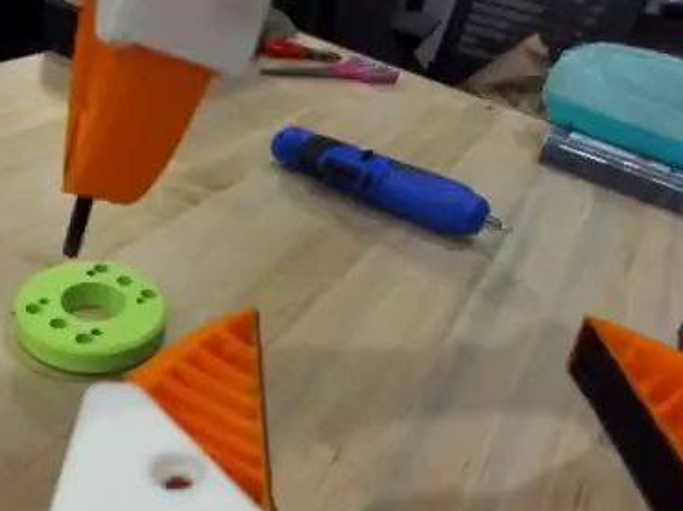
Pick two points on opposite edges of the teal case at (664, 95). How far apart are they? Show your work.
Physical size ≈ 11.2 cm
Edge pixels: (643, 156), (677, 60)
Size in the image = √((677 - 643)² + (156 - 60)²) = 102 px
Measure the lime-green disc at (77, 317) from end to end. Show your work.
Physical size ≈ 8.5 cm
Edge pixels: (13, 317), (165, 317)
Size in the image = 165 - 13 = 152 px
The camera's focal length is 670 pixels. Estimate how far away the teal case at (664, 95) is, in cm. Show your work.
Depth = focal length × physical size / size in the image = 670 × 11.2 / 102 = 73.6 cm
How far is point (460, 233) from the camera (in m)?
0.576
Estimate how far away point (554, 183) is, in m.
0.735
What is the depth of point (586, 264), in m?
0.598
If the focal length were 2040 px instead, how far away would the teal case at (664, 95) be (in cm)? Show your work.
Depth = focal length × physical size / size in the image = 2040 × 11.2 / 102 = 224.0 cm
